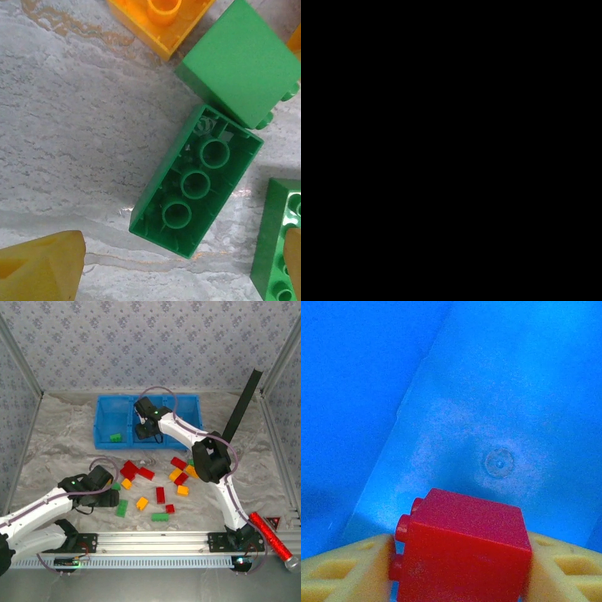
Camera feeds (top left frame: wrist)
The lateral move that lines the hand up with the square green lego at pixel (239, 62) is 2 cm to the right.
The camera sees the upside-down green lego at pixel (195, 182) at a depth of 12 cm.
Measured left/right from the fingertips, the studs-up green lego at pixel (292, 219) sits 5 cm to the right.
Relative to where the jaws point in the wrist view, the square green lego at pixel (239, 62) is 6 cm up.
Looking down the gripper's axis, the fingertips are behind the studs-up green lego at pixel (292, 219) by 3 cm.
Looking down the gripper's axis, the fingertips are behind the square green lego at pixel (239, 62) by 3 cm.
